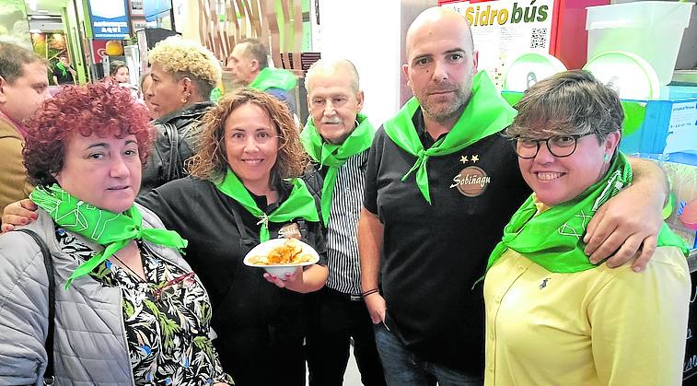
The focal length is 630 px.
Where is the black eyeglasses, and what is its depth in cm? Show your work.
Position in the image: (551, 146)
Edge pixels: (515, 148), (592, 134)
Span in pixels = sqrt((592 - 515)^2 + (148 - 134)^2) = 78 px
True span: about 14.5 cm
Depth = focal length * true span / span in pixels = 630 * 14.5 / 78 = 117.1 cm
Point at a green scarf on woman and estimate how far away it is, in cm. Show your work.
Position in the image: (567, 226)
Edge pixels: (490, 257), (665, 224)
Span in pixels = sqrt((665 - 490)^2 + (257 - 224)^2) = 178 px
True span: about 33.2 cm
Depth = focal length * true span / span in pixels = 630 * 33.2 / 178 = 117.5 cm
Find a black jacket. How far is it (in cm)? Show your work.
Position in the image: (173, 146)
Edge pixels: (141, 194), (200, 102)
Span in pixels = sqrt((200 - 141)^2 + (194 - 102)^2) = 109 px
True span: about 33.7 cm
Depth = focal length * true span / span in pixels = 630 * 33.7 / 109 = 194.8 cm
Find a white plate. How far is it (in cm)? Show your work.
Position in the image: (280, 267)
Edge pixels: (244, 257), (319, 257)
Span in pixels = 319 - 244 = 75 px
True span: about 17.5 cm
Depth = focal length * true span / span in pixels = 630 * 17.5 / 75 = 147.0 cm
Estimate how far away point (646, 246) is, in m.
1.089
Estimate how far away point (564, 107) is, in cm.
114.2
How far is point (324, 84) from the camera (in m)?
1.855
